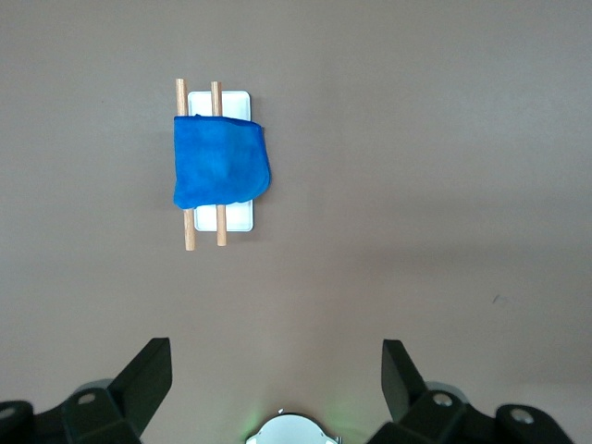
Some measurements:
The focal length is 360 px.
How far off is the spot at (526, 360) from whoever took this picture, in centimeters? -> 67.5 cm
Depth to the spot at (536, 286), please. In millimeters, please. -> 647 mm
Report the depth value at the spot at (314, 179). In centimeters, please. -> 63.2 cm
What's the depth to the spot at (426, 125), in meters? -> 0.605 m
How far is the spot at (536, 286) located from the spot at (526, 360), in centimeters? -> 14.8 cm
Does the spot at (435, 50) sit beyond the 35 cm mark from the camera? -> Yes
